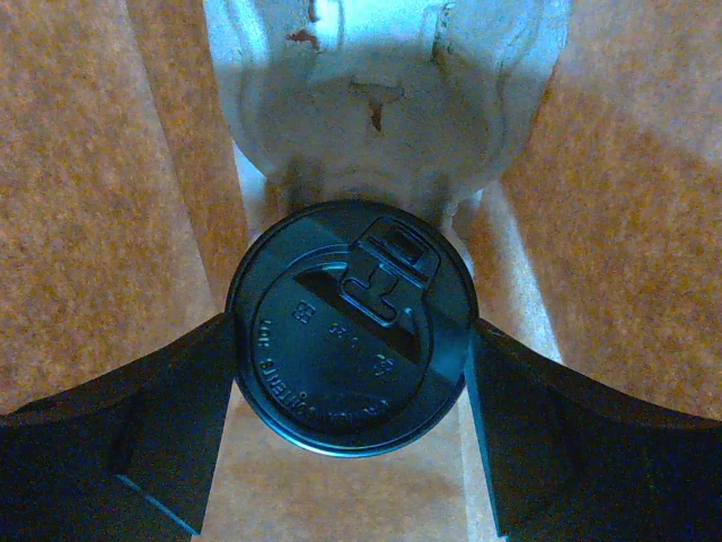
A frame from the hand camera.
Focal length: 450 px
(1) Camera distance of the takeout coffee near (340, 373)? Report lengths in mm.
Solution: 131
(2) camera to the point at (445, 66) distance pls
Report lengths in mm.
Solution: 151
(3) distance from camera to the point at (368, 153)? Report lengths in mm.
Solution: 163
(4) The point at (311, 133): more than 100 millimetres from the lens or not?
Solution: Yes.
